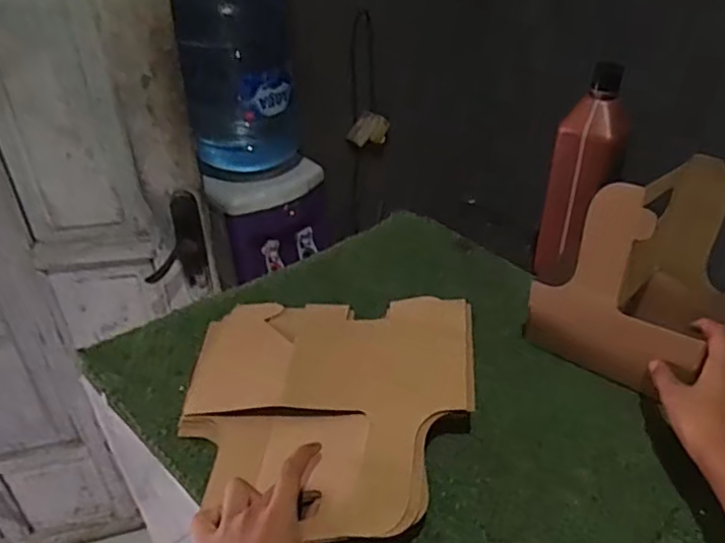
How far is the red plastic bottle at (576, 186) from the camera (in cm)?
72.7
